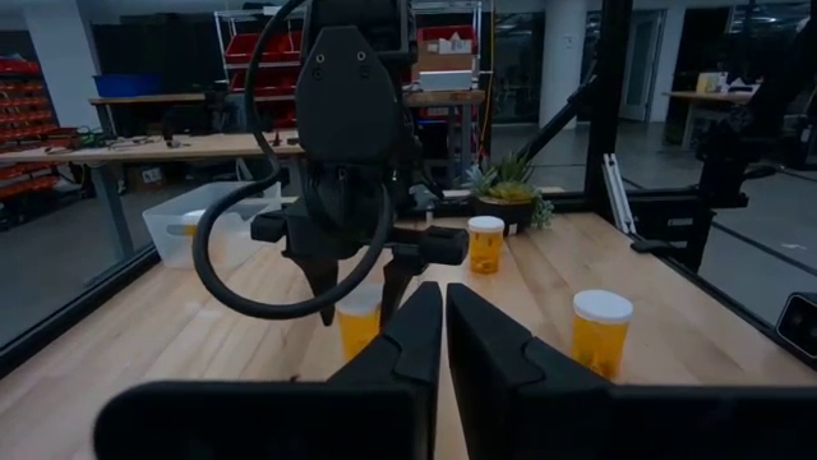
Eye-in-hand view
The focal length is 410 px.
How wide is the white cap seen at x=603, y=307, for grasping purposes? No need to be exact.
Measured across, the white cap seen at x=603, y=307 comes to 45mm.
